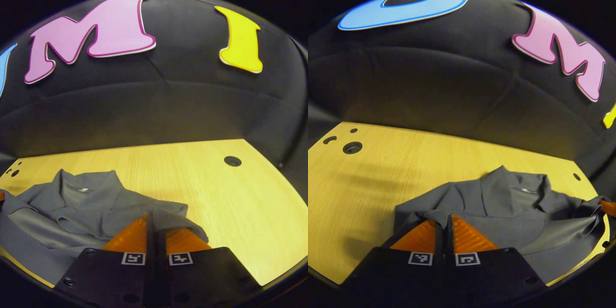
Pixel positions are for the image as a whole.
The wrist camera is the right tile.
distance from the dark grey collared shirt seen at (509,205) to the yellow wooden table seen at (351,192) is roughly 30.6 cm
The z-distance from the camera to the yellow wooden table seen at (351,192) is 17.8 cm.
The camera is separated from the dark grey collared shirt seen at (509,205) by 24.8 cm.
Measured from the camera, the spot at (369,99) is 26.8 cm away.
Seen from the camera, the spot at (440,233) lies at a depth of 9.6 cm.
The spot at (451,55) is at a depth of 20.9 cm.
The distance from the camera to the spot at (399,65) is 20.9 cm.
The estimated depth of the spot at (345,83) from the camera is 20.2 cm.
